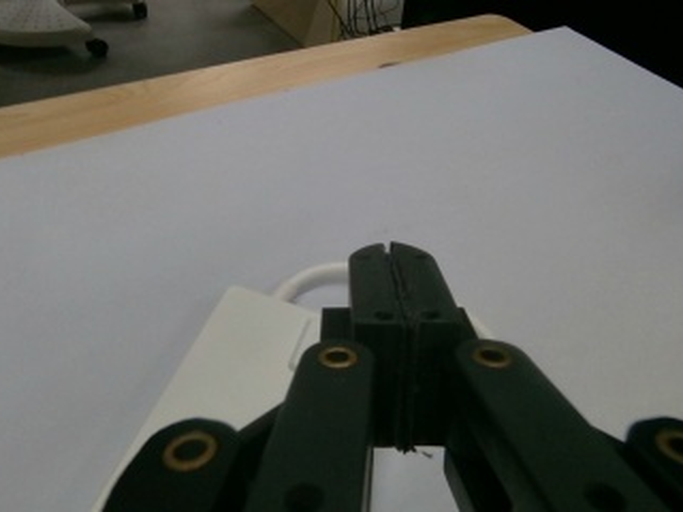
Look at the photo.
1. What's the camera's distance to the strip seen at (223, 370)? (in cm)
19.4
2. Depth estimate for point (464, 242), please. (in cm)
29.6
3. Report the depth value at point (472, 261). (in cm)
28.6
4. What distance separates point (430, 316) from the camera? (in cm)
8.1
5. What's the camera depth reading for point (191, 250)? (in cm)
26.6
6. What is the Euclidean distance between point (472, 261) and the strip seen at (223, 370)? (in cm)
16.6
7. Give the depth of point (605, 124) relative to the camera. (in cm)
41.6
